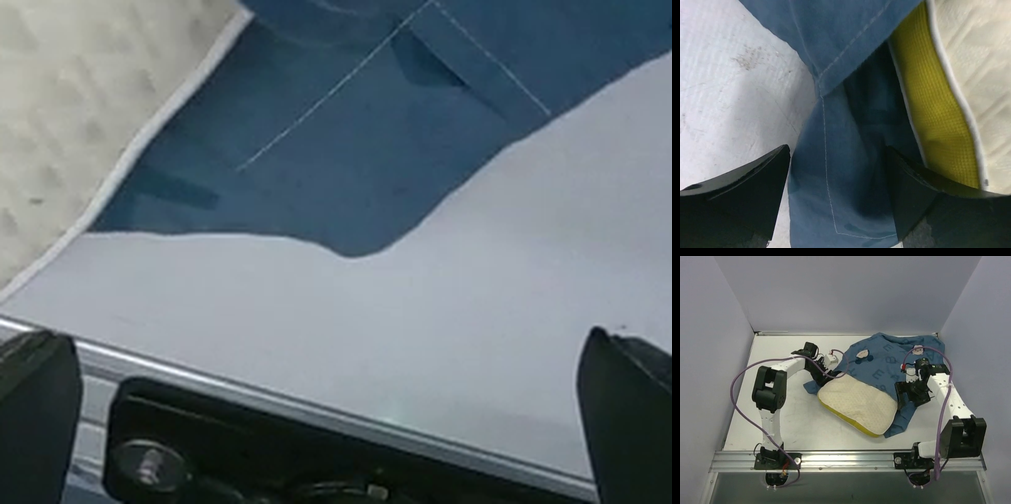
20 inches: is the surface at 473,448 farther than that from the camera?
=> nope
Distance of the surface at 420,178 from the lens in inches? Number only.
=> 10.0
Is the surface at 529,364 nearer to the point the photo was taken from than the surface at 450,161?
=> nope
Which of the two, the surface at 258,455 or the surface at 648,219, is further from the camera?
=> surface at 258,455
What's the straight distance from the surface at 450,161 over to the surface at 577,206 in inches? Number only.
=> 1.5
